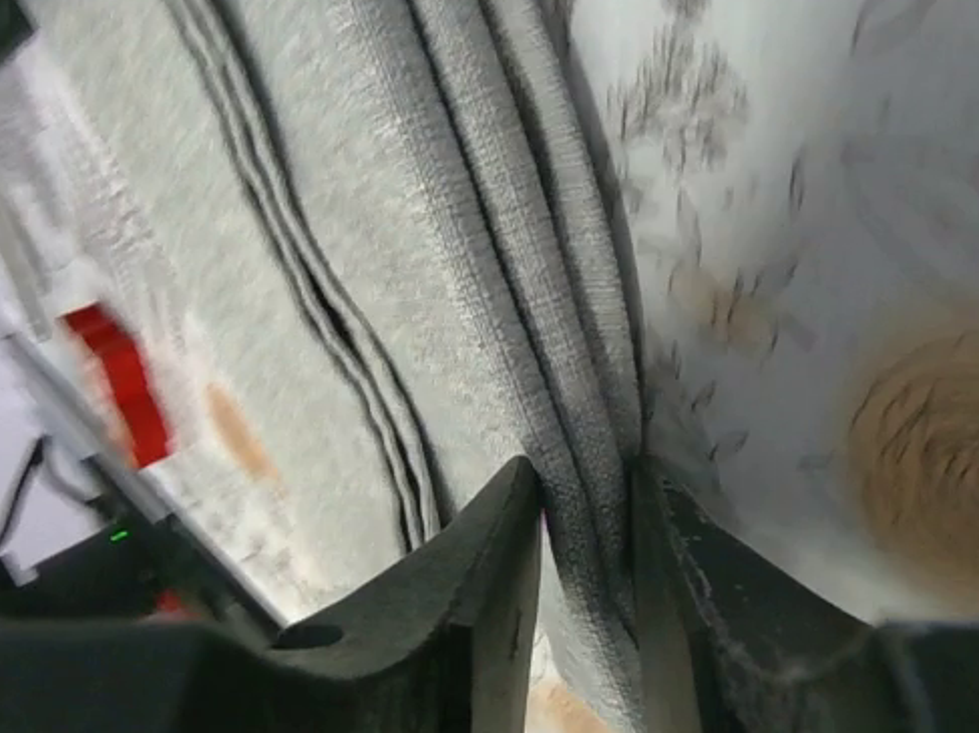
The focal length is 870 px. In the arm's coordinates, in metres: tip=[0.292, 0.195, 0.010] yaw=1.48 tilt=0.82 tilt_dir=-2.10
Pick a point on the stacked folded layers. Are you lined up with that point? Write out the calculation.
Stacked folded layers: pixel (276, 173)
Spot straight below the gripper: (586, 472)
Offset right in the image: about -0.089 m
Offset up in the image: about 0.032 m
Image right, in the arm's axes = (cos(yaw), sin(yaw)) = (cos(1.48), sin(1.48)) = (0.091, 0.996)
Image up, in the arm's axes = (-sin(yaw), cos(yaw)) = (-0.996, 0.091)
Move = offset right * image right + offset up * image up = -0.089 * (0.091, 0.996) + 0.032 * (-0.996, 0.091) = (-0.040, -0.086) m
Target = tip + move = (0.292, 0.195) + (-0.040, -0.086) = (0.252, 0.109) m
Distance to move = sqrt((-0.040)^2 + (-0.086)^2) = 0.095 m
Lined up (within 0.02 m)? 0.095 >= 0.02, so no
